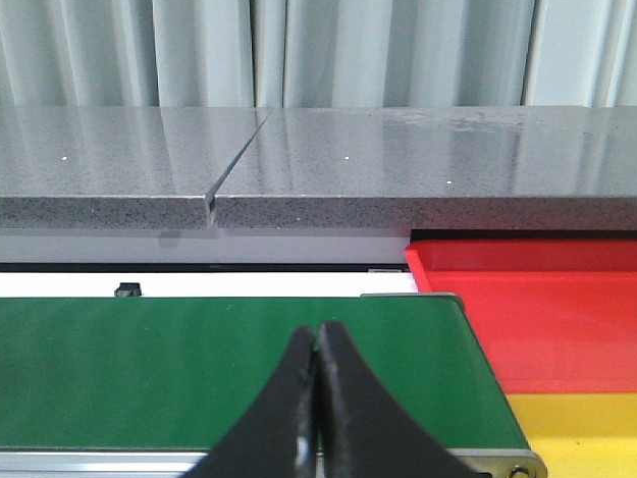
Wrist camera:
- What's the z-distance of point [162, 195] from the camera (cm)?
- 54.1 cm, roughly.
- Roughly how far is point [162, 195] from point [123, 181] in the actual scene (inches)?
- Close to 3.0 in.
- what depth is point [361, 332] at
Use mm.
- Somewhere near 347 mm.
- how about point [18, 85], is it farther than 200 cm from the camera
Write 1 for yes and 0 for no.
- 0
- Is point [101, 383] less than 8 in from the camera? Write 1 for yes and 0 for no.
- 0
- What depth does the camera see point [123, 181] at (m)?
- The depth is 0.585 m.
